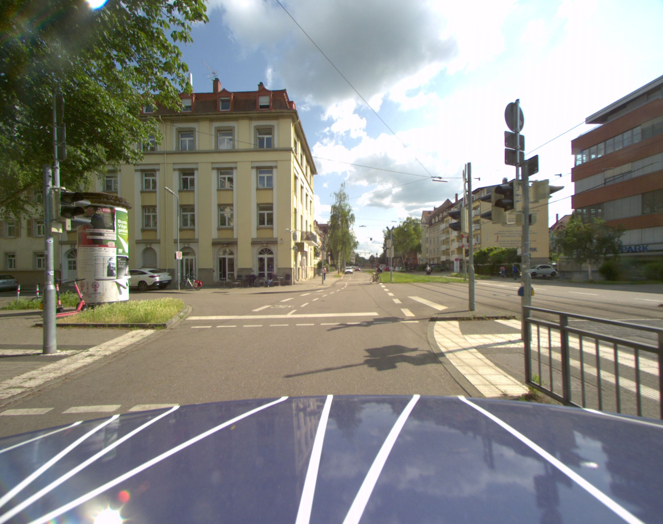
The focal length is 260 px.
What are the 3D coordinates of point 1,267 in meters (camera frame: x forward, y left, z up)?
(25.05, 32.56, -0.57)

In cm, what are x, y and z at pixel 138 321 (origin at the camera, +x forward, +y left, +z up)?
(713, 543, -168)

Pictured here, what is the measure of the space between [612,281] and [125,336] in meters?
34.8

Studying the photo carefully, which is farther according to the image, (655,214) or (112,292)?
(655,214)

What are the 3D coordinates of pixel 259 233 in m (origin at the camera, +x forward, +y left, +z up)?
(23.08, 6.50, 2.53)

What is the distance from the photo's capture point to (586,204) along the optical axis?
124ft

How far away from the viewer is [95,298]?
8.84 metres

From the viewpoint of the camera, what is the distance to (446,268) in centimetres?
6272

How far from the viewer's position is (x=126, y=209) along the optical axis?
9693 millimetres

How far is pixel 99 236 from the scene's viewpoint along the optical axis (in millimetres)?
8903

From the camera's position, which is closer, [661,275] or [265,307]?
[265,307]

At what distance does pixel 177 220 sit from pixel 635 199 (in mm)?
53016

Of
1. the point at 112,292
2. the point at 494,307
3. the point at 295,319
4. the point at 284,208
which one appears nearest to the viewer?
the point at 295,319

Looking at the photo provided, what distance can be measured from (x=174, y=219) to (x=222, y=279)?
684 cm

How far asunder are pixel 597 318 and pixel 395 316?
240 inches

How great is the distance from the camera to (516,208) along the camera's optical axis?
4823mm

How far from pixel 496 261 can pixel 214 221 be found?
34279 mm

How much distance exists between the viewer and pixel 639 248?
31.5 m

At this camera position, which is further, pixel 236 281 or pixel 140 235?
pixel 140 235

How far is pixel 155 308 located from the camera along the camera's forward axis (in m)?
8.52

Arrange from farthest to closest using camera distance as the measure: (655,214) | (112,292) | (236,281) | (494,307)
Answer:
(655,214) > (236,281) > (494,307) > (112,292)

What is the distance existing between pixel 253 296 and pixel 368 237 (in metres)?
24.2

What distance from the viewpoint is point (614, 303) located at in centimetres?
1066
